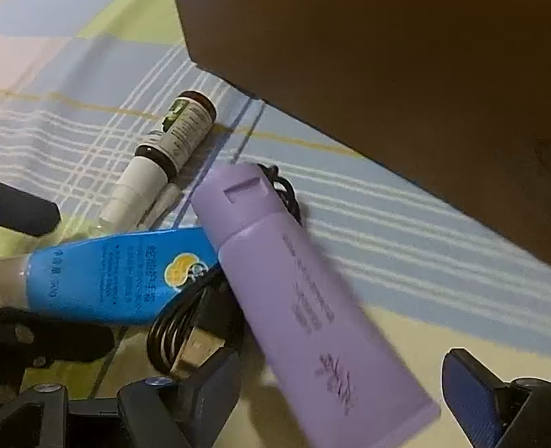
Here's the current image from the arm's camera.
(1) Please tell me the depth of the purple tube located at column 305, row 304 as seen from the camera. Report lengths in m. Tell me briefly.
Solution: About 0.160 m from the camera.
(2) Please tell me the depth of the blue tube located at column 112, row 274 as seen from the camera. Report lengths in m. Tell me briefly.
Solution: About 0.200 m from the camera.
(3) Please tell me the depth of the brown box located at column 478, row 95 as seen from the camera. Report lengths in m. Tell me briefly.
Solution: About 0.160 m from the camera.
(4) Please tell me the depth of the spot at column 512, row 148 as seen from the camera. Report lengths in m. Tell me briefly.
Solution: About 0.164 m from the camera.
